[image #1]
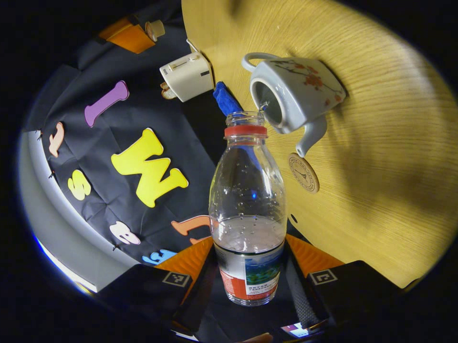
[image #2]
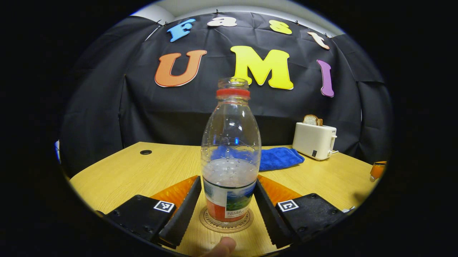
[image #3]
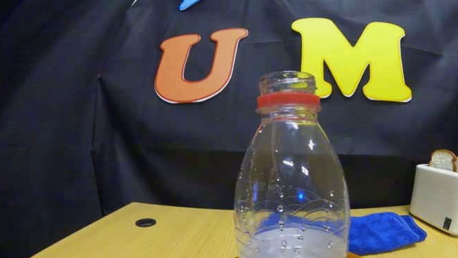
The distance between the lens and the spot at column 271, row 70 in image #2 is 47.2 cm.
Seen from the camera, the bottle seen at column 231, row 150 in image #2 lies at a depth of 9.3 cm.
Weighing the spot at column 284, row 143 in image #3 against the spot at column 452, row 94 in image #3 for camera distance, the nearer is the spot at column 284, row 143 in image #3.
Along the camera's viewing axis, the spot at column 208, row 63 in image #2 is 47.0 cm out.
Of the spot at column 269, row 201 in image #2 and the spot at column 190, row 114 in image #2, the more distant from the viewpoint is the spot at column 190, row 114 in image #2.
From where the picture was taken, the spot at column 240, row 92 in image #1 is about 39.1 cm away.
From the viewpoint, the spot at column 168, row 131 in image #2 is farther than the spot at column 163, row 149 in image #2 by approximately 8.0 cm.
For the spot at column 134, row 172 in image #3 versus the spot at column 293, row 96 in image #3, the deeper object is the spot at column 134, row 172 in image #3.
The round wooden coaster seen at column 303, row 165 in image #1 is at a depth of 32.5 cm.
